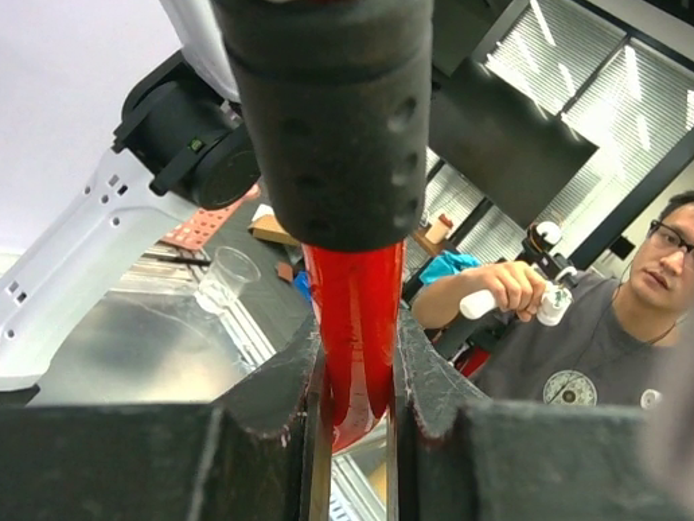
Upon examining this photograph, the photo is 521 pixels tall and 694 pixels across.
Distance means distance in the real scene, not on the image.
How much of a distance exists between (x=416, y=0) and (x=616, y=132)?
13.334 feet

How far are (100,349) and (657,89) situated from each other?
3.880 m

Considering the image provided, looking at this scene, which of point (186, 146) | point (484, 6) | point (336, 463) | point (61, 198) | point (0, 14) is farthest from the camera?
point (484, 6)

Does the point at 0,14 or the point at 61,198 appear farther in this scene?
the point at 61,198

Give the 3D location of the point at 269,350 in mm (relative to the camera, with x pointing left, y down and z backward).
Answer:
(139, 162, -955)

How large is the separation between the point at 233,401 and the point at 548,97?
4.112 metres

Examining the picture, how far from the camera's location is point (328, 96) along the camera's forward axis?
50mm

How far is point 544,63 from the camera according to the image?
147.96 inches

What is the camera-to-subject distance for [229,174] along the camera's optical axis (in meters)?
0.376

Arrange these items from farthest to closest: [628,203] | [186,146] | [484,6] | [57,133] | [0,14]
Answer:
[484,6]
[628,203]
[57,133]
[0,14]
[186,146]

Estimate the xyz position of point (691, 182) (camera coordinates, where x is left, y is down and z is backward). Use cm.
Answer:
(-229.4, -51.9, -339.7)

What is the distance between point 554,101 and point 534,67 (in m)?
0.300

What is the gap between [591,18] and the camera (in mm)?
3631

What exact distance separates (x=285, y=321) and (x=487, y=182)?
6.055ft

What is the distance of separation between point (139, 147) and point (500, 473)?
384mm

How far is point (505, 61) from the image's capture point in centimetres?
388.1

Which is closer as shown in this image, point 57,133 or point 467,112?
point 57,133

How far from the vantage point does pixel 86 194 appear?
379 millimetres

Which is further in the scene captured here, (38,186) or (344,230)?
(38,186)

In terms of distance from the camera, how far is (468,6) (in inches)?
166.65

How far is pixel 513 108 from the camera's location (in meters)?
3.724

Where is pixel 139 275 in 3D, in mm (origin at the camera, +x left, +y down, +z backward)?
(344, 24, -883)

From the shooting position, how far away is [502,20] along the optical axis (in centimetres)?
386.7
